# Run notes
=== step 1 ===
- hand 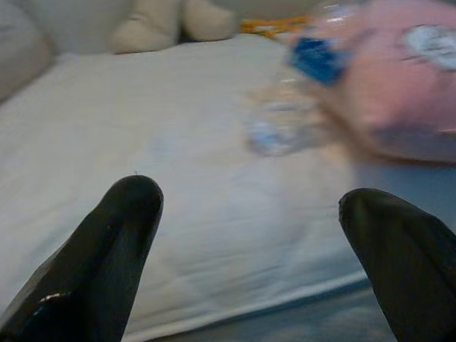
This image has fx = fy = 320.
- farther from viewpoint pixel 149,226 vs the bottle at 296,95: the bottle at 296,95
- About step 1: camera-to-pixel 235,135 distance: 16.9 inches
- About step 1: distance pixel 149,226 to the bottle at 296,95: 12.1 inches
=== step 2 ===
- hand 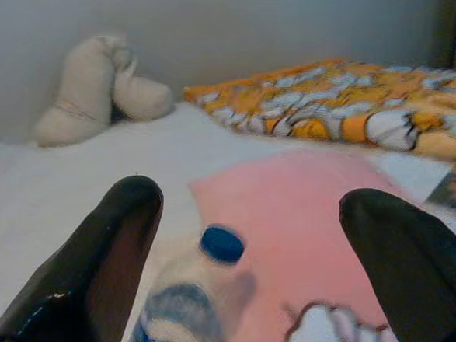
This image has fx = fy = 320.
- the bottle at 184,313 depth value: 8.5 inches
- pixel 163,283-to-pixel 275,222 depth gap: 1.6 inches
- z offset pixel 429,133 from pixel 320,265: 14.1 inches
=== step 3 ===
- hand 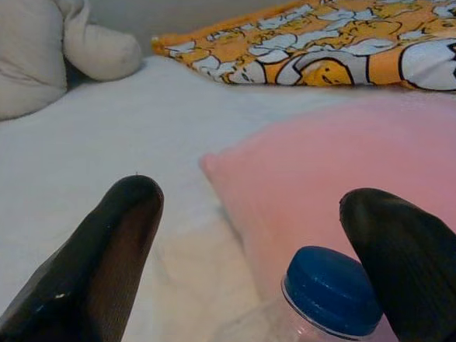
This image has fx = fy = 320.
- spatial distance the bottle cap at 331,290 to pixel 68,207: 17.1 inches
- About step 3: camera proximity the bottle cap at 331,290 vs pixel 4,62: the bottle cap at 331,290
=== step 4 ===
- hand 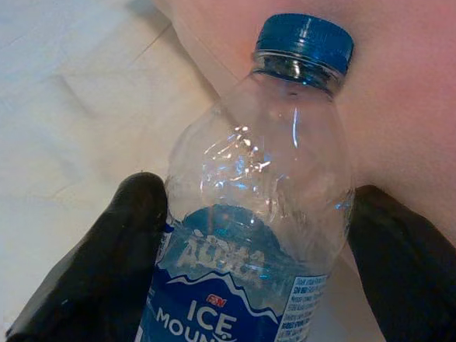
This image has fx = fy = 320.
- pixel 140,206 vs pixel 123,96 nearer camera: pixel 140,206
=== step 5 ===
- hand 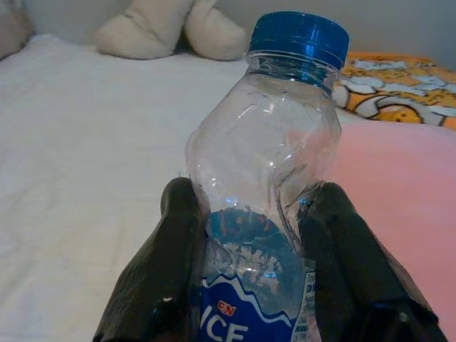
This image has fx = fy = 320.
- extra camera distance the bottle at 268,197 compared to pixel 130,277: 1.0 inches
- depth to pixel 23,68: 31.3 inches
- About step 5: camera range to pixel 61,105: 24.2 inches
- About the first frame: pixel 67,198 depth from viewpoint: 13.0 inches
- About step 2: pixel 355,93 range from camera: 37.2 inches
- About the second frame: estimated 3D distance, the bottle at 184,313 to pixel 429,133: 22.4 inches
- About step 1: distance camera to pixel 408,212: 3.0 inches
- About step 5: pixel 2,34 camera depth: 33.9 inches
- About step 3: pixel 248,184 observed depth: 9.4 inches
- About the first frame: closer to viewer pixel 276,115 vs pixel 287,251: pixel 287,251
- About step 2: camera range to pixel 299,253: 9.2 inches
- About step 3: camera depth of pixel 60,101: 33.2 inches
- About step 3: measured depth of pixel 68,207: 17.4 inches
